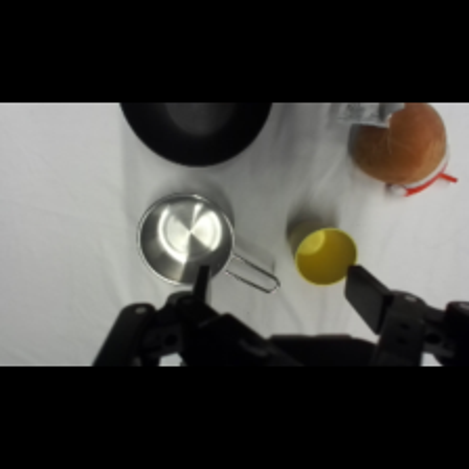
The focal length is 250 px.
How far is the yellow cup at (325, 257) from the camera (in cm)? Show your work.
Physical span ~ 8.2 cm
Opposite edges: (305, 277), (348, 235)
Span in the image = sqrt((348 - 305)**2 + (277 - 235)**2) = 60 px
Depth = focal length * physical span / span in the image = 250 * 8.2 / 60 = 34.2 cm
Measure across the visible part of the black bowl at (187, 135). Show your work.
Physical span ~ 14.0 cm
Opposite edges: (139, 135), (256, 135)
Span in the image = 256 - 139 = 117 px
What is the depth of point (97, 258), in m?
0.41
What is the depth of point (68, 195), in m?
0.38
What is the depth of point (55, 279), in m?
0.42
